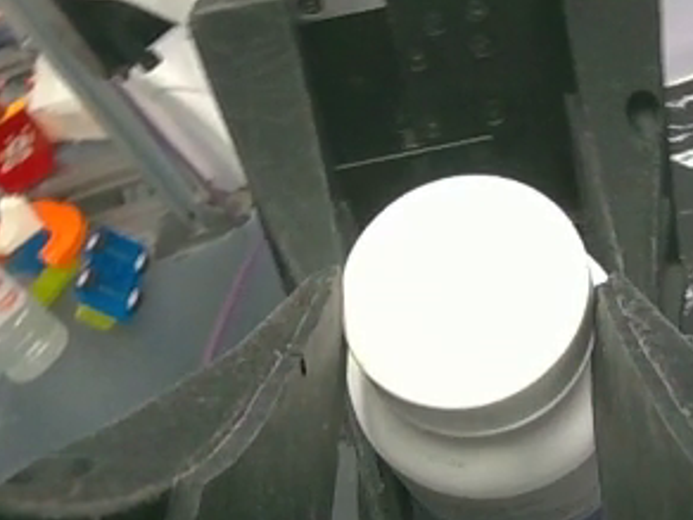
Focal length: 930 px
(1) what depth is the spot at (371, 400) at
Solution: roughly 6.2 inches
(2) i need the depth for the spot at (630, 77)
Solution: roughly 7.6 inches
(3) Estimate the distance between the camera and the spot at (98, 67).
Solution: roughly 22.2 inches
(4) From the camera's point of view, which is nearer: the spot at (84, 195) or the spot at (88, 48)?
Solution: the spot at (88, 48)
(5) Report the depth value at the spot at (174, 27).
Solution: roughly 22.0 inches
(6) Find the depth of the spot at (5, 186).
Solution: roughly 43.8 inches
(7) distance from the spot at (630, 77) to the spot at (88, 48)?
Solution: roughly 16.7 inches
